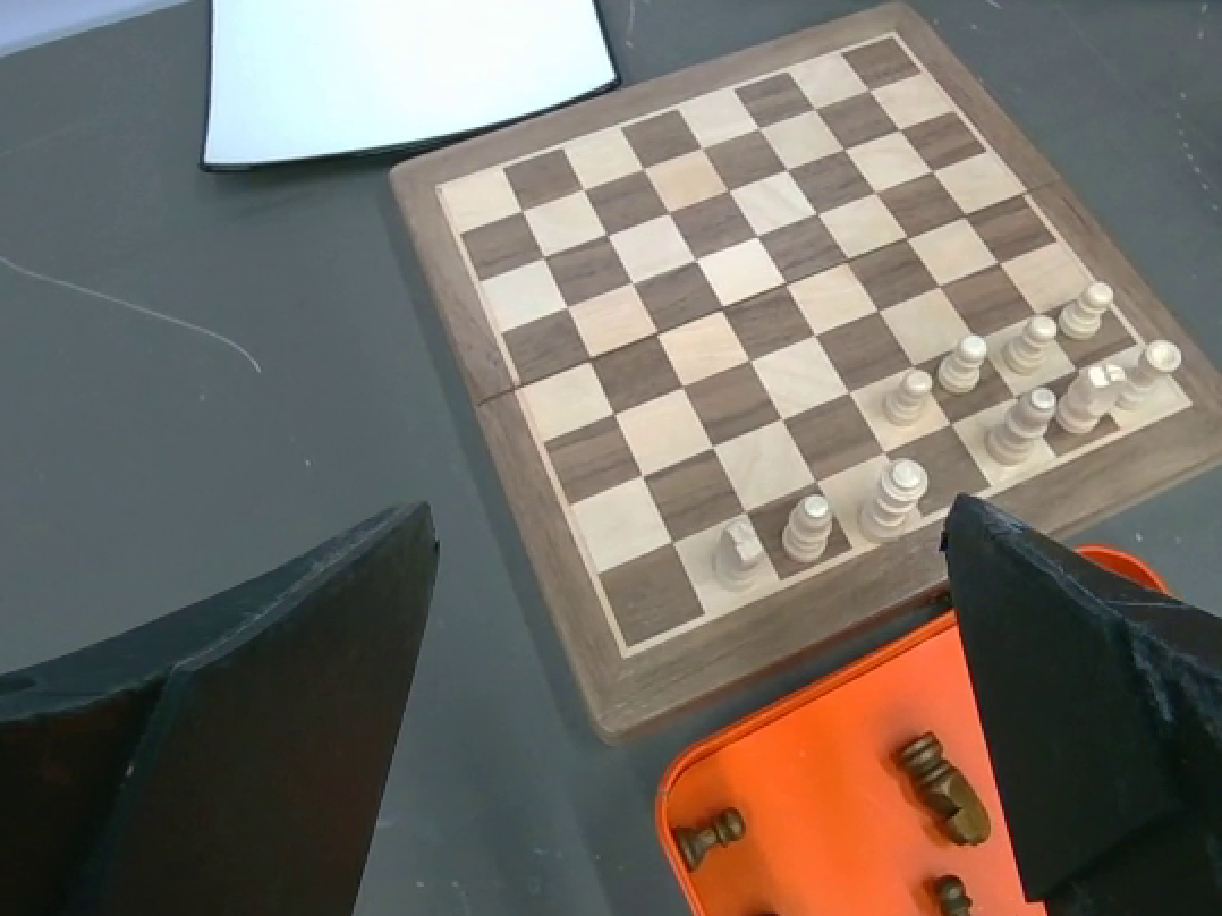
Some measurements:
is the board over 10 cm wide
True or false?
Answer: True
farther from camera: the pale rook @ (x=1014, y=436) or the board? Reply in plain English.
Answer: From the camera's viewpoint, the farther of the pale rook @ (x=1014, y=436) and the board is the board.
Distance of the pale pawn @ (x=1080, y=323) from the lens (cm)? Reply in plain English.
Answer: The pale pawn @ (x=1080, y=323) is at a depth of 36.7 cm.
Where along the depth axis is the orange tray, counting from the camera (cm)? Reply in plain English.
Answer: The orange tray lies at roughly 30.6 cm from the camera.
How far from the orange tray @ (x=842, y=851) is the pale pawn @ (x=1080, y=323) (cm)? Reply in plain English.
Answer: Measured in 3D, the distance from the pale pawn @ (x=1080, y=323) to the orange tray @ (x=842, y=851) is 22.7 cm.
